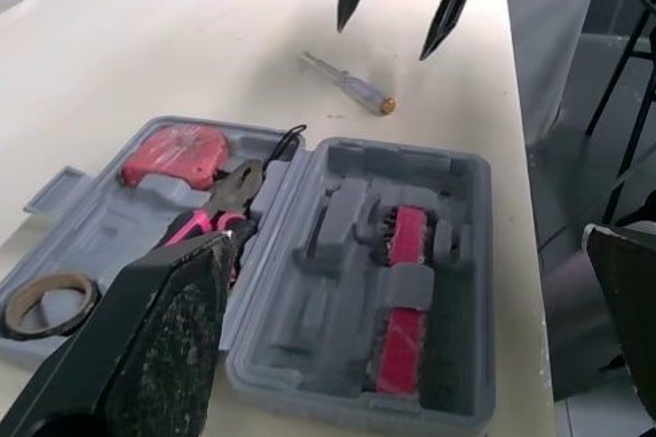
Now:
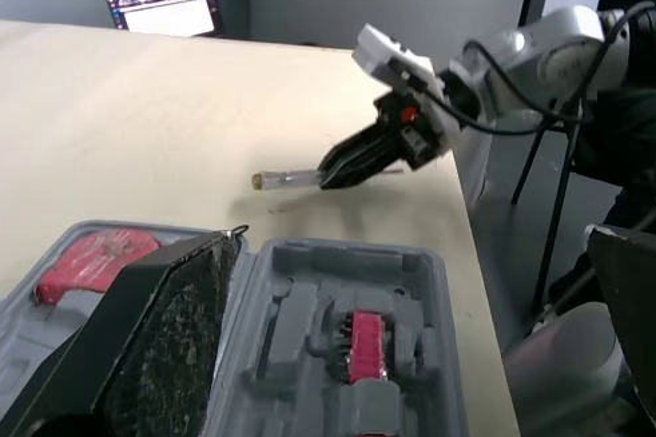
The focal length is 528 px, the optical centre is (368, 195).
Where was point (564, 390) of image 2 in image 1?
[606, 304]
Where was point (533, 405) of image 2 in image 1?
[574, 316]
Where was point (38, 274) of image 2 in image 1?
[122, 159]
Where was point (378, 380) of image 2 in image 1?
[416, 264]
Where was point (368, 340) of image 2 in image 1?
[409, 230]
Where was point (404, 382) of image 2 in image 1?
[440, 269]
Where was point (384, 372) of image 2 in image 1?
[421, 258]
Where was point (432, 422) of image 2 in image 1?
[462, 305]
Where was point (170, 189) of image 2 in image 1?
[238, 92]
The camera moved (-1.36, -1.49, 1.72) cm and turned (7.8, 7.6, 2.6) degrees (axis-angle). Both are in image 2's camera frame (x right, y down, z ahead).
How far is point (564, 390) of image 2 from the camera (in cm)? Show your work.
In image 1: (606, 304)
Lens distortion: small
Without the rotation = (606, 304) rotated by (-7.8, -7.6, -2.6) degrees = (539, 365)
Disparity in x = 539 − 564 = -25 px
Pixels from centre = 539 − 368 = 171 px
Depth = (focal length × move right − pixels from centre × move ahead) ÷ disparity = (528 × (-1.36) − 171 × 1.72) ÷ (-25) = (-718.08 − 294.12) ÷ (-25) = -1012.2 ÷ (-25) = 40.5 cm
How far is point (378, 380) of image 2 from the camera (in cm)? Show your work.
In image 1: (416, 264)
Lens distortion: small
Without the rotation = (416, 264) rotated by (-7.8, -7.6, -2.6) degrees = (351, 338)
Disparity in y = 338 − 380 = -42 px
Pixels from centre = 338 − 195 = 143 px
Depth = (focal length × move down − pixels from centre × move ahead) ÷ disparity = (528 × (-1.49) − 143 × 1.72) ÷ (-42) = (-786.72 − 245.96) ÷ (-42) = -1032.68 ÷ (-42) = 24.6 cm
